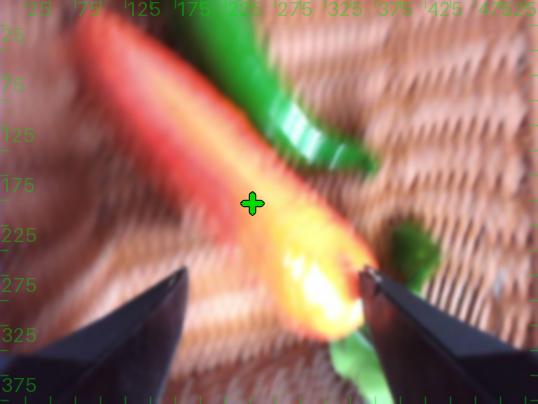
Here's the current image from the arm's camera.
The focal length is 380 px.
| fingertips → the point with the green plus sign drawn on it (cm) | 3.3 |
